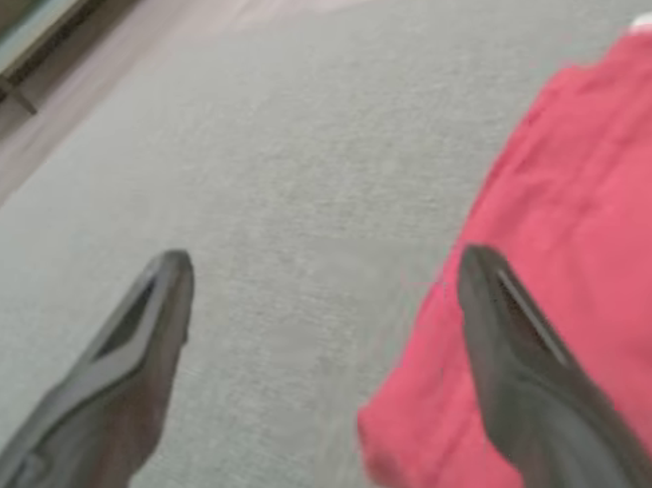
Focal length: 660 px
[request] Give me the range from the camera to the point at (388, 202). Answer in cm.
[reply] 23.4
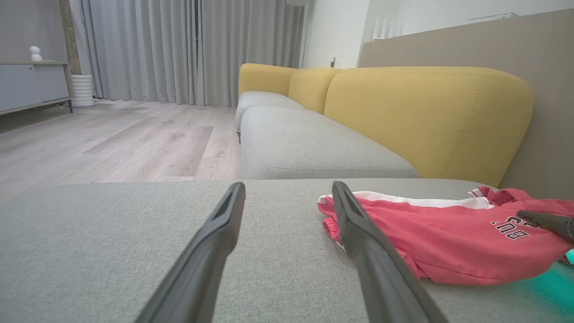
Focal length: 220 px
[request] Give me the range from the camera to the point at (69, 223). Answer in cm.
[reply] 26.2
